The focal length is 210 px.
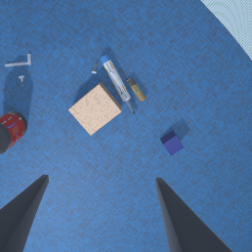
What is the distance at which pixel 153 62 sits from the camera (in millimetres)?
408

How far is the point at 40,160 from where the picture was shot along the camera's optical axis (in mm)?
467

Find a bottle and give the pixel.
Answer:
(2, 134)

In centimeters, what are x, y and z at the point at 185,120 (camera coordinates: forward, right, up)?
(44.8, 12.7, 1.2)

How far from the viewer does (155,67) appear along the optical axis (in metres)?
0.412

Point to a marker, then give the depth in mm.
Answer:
[117,81], 401 mm

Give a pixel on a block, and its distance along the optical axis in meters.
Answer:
[172,142], 0.427 meters

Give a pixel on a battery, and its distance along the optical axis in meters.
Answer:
(136, 89), 0.410 meters

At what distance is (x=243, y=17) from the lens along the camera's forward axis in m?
1.176

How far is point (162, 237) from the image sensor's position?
0.555m

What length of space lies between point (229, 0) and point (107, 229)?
1.473 meters

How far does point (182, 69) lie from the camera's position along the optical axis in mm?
414

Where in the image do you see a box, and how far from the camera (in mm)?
[96,109], 390 mm

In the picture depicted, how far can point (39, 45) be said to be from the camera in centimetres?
38.9

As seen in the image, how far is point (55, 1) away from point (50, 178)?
1.310 feet

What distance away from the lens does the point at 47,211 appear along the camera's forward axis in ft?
1.689

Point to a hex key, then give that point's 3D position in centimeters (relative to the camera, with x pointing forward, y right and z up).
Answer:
(20, 64), at (39.2, -21.6, 13.0)

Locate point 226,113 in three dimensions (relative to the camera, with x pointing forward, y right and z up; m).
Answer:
(0.446, 0.226, 0.028)
